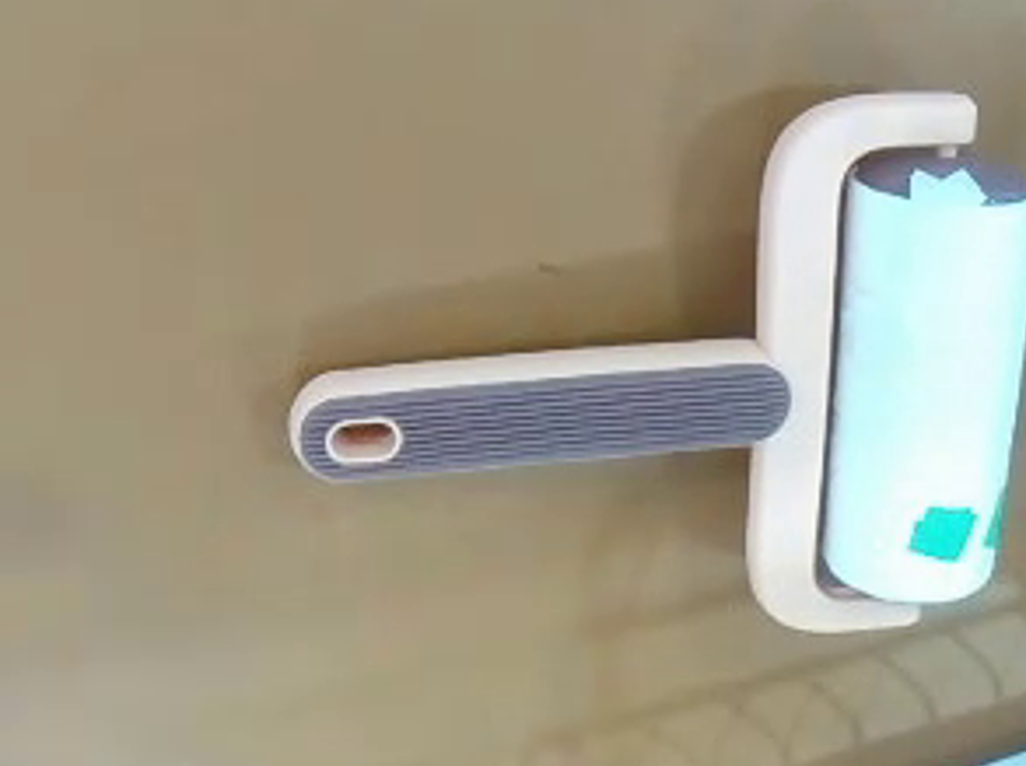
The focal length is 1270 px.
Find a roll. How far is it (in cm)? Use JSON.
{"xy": [943, 232], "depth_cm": 27.0}
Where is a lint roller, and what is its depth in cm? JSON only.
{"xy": [873, 379], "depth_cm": 29.3}
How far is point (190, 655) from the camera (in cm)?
31.0
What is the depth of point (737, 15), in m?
0.269
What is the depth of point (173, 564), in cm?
29.7
